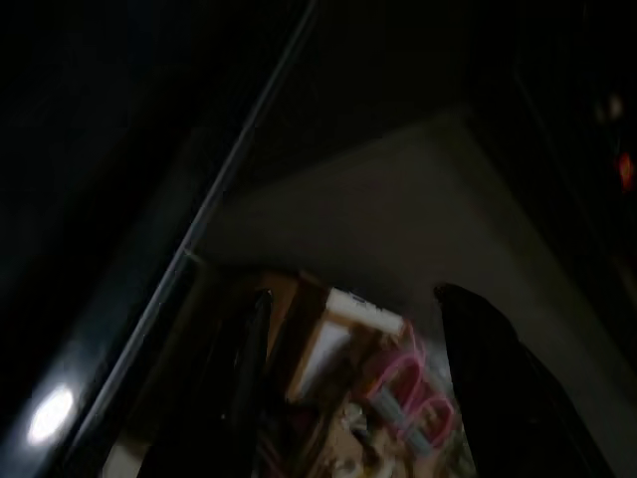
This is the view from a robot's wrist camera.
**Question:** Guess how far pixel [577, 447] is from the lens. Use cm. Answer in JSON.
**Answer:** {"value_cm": 6.1}

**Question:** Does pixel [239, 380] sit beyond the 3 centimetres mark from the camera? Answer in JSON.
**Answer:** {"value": true}

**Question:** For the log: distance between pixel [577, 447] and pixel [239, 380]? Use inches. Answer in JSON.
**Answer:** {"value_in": 2.2}

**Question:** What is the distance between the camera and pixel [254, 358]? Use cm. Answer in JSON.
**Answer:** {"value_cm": 8.1}

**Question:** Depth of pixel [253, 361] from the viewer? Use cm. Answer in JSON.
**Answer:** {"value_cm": 8.0}

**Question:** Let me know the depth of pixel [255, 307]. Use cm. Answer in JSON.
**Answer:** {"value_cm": 9.2}

